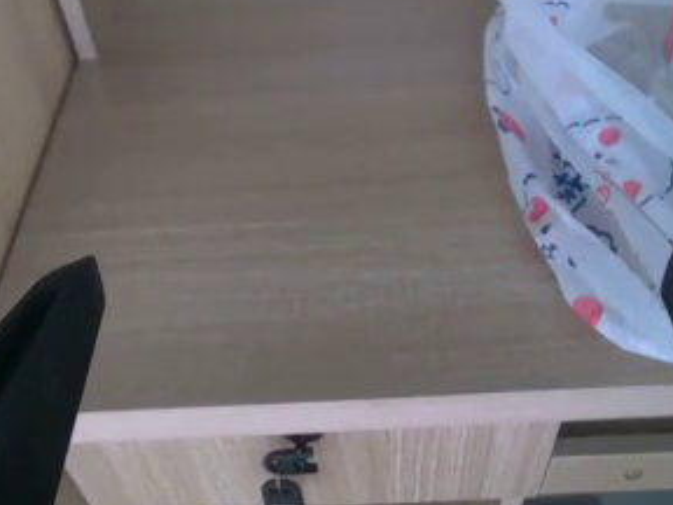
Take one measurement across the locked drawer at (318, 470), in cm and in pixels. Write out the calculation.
Actual span ≈ 27.9 cm
Opposite edges: (76, 481), (547, 460)
Apparent span = √((547 - 76)² + (481 - 460)²) = 471 px
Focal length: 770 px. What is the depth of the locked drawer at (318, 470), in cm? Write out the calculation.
Depth = focal length × actual span / apparent span = 770 × 27.9 / 471 = 45.6 cm
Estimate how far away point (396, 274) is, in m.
0.42
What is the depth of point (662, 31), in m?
0.47
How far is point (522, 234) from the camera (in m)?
0.43
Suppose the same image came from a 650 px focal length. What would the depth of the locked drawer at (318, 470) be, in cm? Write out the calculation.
Depth = focal length × actual span / apparent span = 650 × 27.9 / 471 = 38.5 cm
